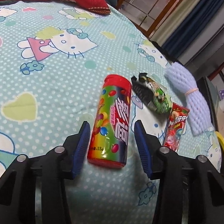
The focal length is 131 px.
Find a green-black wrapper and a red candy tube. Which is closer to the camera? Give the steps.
Green-black wrapper: at (153, 93), depth: about 16.4 cm
Red candy tube: at (111, 120), depth: about 10.8 cm
Depths: 10.8 < 16.4
Closer: red candy tube
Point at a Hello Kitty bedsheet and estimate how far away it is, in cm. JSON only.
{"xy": [15, 65], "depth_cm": 11.7}
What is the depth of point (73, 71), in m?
0.153
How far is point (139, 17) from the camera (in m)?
2.011
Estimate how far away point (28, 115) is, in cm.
9.9
